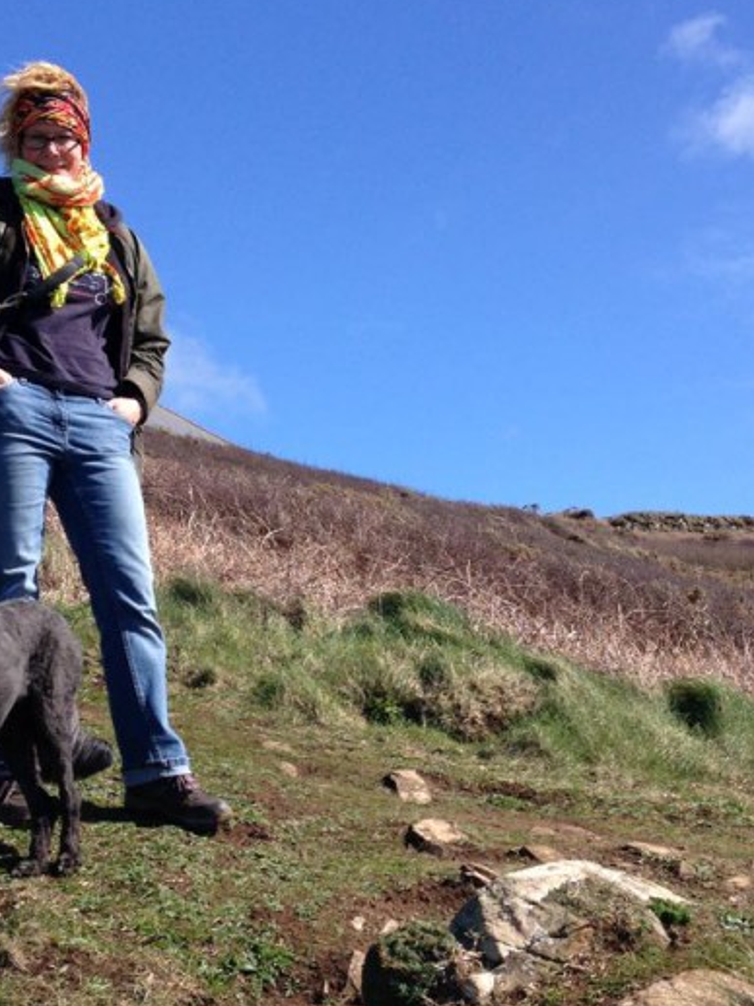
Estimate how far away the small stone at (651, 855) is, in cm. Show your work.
Endpoints: (620, 845), (683, 864)
True span ≈ 28.3 cm
Apparent span = √((683 − 620)² + (864 − 845)²) = 66 px
Focal length ≈ 1500 px
Depth = focal length × true span / apparent span = 1500 × 28.3 / 66 = 643.2 cm
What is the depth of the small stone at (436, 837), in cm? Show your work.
Endpoints: (404, 830), (466, 845)
True span ≈ 26.8 cm
Apparent span = √((466 − 404)² + (845 − 830)²) = 64 px
Depth = focal length × true span / apparent span = 1500 × 26.8 / 64 = 628.1 cm
